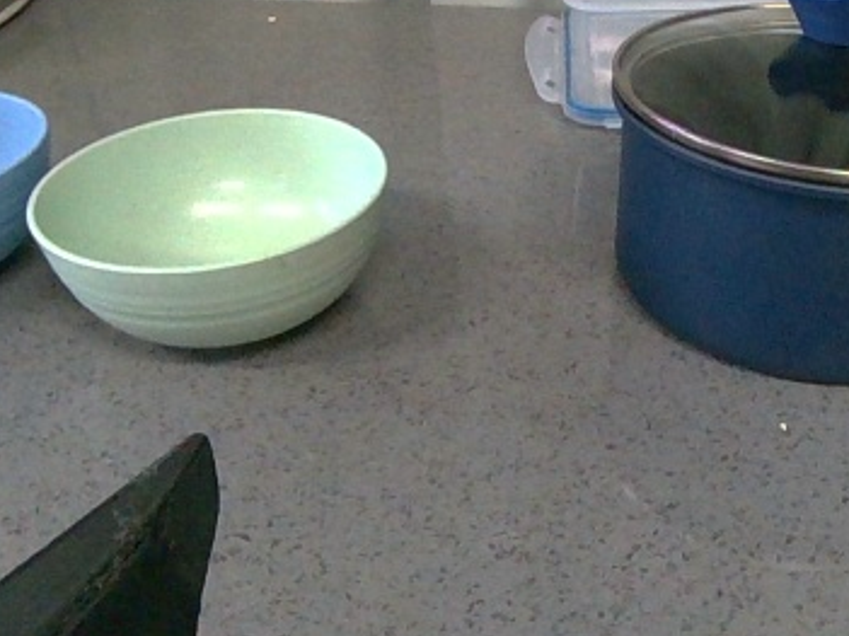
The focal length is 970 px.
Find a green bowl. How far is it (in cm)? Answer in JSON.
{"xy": [209, 226], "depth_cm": 42.2}
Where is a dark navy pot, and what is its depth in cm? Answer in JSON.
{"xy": [835, 197], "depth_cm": 30.2}
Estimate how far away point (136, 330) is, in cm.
33.9
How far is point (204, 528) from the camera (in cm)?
9.6
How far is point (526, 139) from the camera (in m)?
0.536
